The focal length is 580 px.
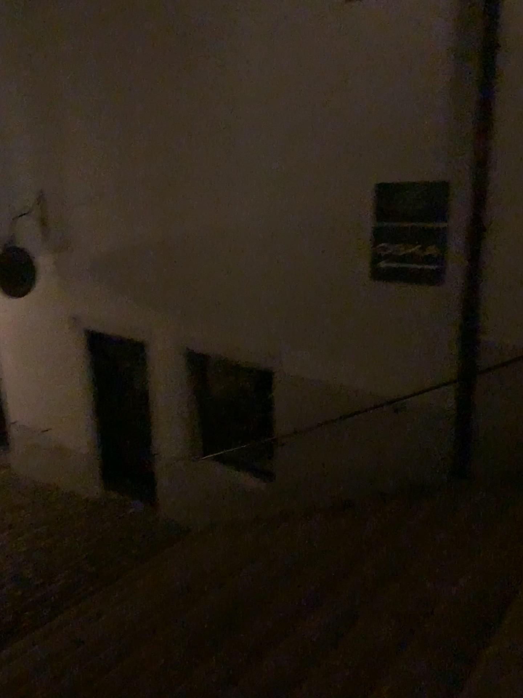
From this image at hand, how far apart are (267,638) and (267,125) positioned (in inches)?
145

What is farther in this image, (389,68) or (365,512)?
(365,512)

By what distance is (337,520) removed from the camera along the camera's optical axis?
4.49 m

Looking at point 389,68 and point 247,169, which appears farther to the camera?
point 247,169

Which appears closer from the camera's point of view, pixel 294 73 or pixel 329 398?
pixel 294 73

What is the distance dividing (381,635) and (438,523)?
1266 millimetres

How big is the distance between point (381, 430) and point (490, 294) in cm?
144

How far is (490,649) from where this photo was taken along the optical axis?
199 cm

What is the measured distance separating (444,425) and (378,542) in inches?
43.1

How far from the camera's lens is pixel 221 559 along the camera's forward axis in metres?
4.68

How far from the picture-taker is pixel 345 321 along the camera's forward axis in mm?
4629

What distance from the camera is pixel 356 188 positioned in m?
4.28

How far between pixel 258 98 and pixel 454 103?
5.34 feet

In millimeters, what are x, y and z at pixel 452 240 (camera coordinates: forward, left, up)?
(3898, -1298, 685)

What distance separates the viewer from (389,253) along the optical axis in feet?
13.9

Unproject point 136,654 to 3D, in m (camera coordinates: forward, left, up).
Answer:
(3.50, 0.75, -1.90)

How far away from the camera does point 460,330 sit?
13.0 ft

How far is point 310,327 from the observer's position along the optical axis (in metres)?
4.88

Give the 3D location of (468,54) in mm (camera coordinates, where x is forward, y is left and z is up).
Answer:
(3574, -1292, 1778)

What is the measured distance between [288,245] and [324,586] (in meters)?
2.67

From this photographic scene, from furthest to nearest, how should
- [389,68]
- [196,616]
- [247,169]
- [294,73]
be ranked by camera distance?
[247,169]
[294,73]
[389,68]
[196,616]

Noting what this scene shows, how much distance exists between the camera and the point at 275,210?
15.7 ft

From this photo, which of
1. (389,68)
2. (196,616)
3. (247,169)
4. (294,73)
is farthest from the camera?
(247,169)
